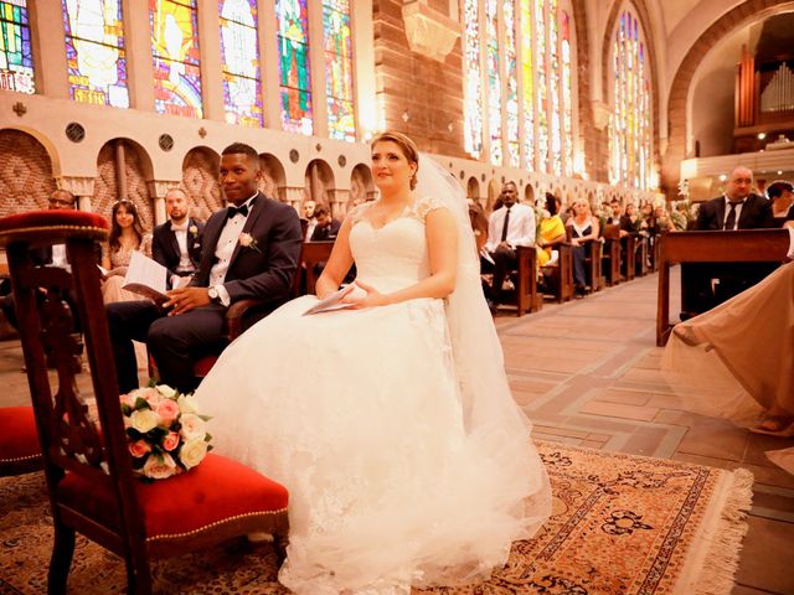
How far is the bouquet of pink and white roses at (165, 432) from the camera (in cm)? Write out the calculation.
Edges: (156, 385), (177, 475)
Real size: about 24.1 cm
Size in pixels = sqrt((177 - 156)^2 + (475 - 385)^2) = 92 px
Focal length: about 610 px
Depth = focal length * real size / size in pixels = 610 * 24.1 / 92 = 159.8 cm
